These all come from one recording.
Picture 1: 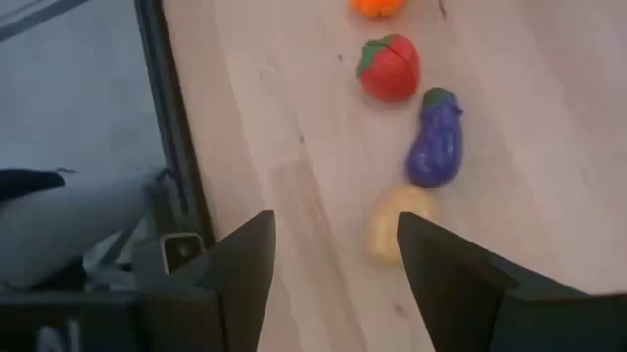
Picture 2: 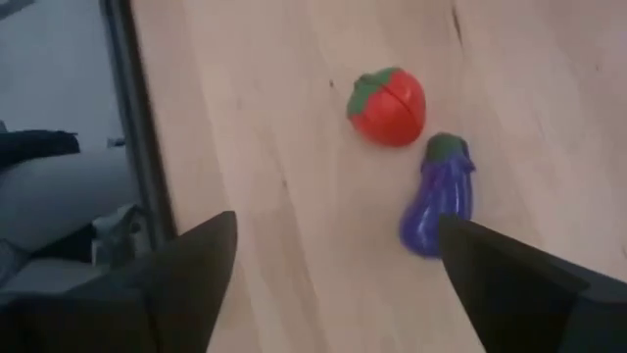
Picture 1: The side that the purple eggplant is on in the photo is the right.
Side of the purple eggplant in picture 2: right.
